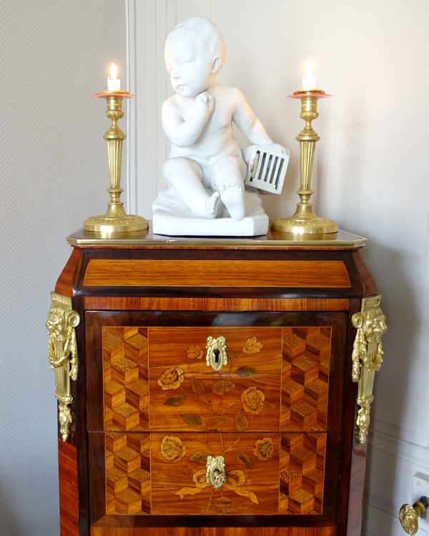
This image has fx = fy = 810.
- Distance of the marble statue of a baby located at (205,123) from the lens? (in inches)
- Close to 64.8 inches.
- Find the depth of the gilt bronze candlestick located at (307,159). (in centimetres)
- I'd say 163.6 centimetres.
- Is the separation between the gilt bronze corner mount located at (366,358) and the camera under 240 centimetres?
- yes
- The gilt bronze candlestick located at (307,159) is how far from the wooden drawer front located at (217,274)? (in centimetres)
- Estimated: 33.4 centimetres.
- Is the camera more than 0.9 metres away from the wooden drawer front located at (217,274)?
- yes
